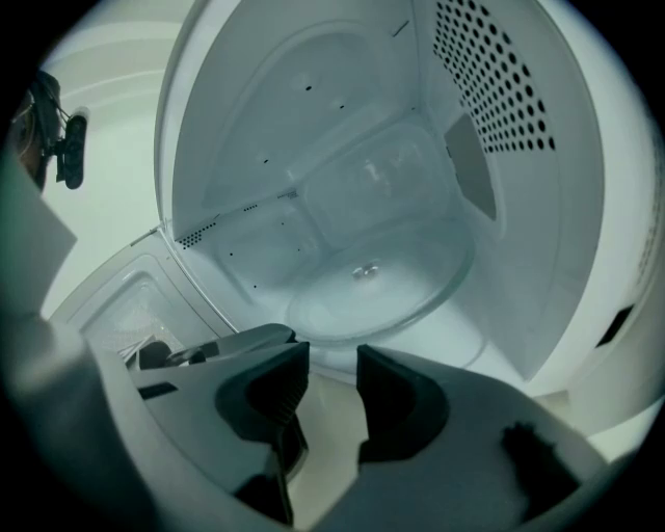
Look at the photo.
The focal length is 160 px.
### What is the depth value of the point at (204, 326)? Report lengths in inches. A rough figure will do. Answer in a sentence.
Measured from the camera, the point at (204, 326) is 6 in away.

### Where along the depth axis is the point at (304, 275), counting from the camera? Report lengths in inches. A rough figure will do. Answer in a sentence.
From the lens, the point at (304, 275) is about 13 in away.

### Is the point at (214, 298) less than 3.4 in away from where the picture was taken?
no

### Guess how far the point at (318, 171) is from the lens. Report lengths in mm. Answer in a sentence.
The camera sees the point at (318, 171) at a depth of 270 mm.

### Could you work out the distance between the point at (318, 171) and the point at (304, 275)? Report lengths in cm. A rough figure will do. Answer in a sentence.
The vector from the point at (318, 171) to the point at (304, 275) has a length of 21 cm.

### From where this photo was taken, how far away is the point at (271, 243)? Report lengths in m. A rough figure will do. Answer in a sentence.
From the viewpoint of this photo, the point at (271, 243) is 0.27 m away.

